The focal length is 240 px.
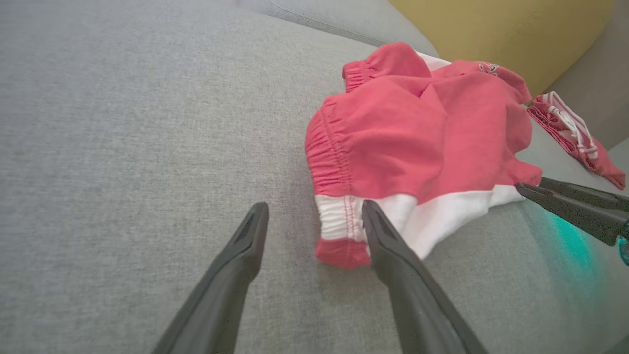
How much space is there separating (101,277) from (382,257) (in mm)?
114

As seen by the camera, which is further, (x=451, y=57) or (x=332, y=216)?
(x=451, y=57)

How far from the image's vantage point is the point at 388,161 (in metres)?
0.119

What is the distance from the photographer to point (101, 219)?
0.349 feet

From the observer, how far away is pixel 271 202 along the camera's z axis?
0.458ft

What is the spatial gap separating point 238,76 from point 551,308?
31.6cm

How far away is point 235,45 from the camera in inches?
9.19

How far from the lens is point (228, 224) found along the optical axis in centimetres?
12.5

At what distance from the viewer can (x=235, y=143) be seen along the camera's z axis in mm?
155

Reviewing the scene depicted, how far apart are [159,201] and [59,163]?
0.171 ft

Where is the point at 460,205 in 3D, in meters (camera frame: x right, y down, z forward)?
(0.087, 0.017, 0.141)

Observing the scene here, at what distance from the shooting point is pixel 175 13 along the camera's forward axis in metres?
0.245

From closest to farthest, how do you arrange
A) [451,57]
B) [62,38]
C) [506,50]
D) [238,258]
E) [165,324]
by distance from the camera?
[238,258]
[165,324]
[62,38]
[506,50]
[451,57]

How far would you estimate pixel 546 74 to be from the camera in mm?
685

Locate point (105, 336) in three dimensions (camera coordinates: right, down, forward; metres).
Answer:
(-0.081, 0.062, 0.086)

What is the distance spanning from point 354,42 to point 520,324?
38.2 centimetres

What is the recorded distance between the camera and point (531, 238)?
209 millimetres

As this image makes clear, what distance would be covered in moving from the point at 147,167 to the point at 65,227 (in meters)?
0.043

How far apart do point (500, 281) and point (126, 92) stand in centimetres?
29.0

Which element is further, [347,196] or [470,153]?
[470,153]

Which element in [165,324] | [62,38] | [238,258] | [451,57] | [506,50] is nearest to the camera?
[238,258]

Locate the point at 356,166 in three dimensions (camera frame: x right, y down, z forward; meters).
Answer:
(0.021, -0.005, 0.119)

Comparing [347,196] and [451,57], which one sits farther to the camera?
[451,57]
